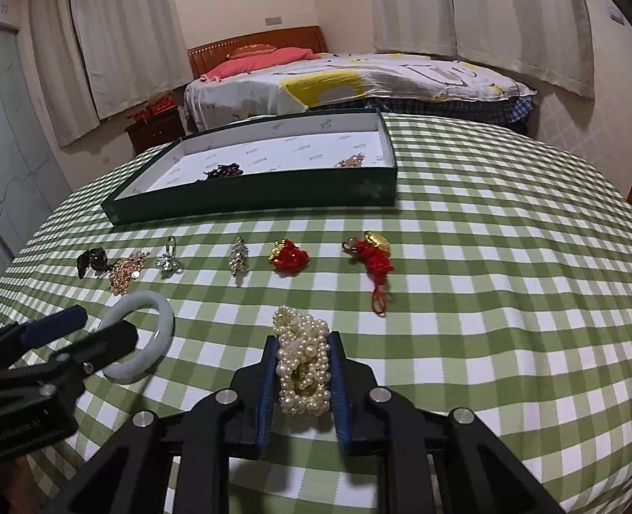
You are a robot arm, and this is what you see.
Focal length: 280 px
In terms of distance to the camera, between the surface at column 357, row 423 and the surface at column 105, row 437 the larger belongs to the surface at column 105, row 437.
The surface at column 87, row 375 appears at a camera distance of 8 centimetres.
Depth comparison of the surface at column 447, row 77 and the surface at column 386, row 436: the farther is the surface at column 447, row 77.
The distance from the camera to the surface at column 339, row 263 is 18 centimetres.
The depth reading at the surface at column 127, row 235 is 25 centimetres.
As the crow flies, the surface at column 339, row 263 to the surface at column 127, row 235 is 24 centimetres.
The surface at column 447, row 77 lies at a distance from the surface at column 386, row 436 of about 115 centimetres.
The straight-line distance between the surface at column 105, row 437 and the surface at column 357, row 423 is 15 centimetres.
